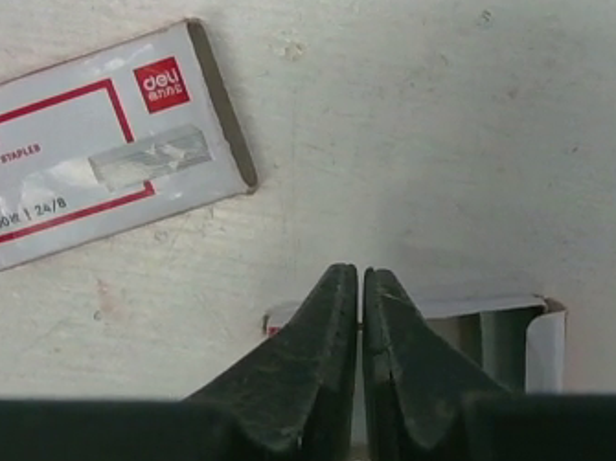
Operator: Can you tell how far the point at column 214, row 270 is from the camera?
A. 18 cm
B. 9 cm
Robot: A
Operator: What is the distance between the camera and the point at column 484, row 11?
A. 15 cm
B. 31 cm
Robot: A
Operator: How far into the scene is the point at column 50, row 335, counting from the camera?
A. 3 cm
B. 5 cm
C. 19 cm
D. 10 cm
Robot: C
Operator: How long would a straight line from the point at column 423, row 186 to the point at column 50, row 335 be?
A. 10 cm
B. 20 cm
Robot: A
